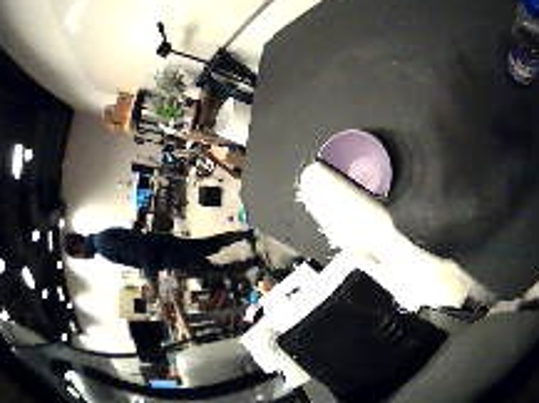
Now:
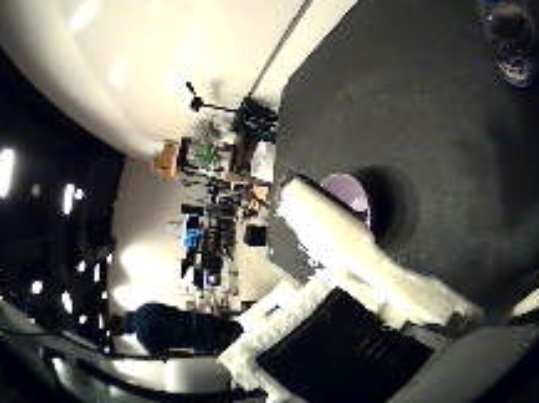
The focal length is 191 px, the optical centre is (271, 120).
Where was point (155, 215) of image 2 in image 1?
[103, 174]
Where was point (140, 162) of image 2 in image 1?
[88, 115]
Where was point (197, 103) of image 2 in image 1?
[165, 49]
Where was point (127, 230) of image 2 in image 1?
[75, 191]
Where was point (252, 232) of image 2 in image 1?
[206, 193]
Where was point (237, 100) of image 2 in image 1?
[210, 51]
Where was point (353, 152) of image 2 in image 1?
[350, 118]
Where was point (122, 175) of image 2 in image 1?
[70, 130]
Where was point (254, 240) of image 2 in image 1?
[208, 200]
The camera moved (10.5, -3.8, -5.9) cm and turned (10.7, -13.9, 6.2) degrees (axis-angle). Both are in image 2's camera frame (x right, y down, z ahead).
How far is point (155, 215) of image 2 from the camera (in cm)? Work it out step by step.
In image 1: (103, 174)
Lens distortion: too large to triangulate
Estimated depth ≈ 504.9 cm
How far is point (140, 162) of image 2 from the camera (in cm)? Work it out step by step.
In image 1: (88, 115)
Lens distortion: too large to triangulate
Estimated depth ≈ 559.4 cm
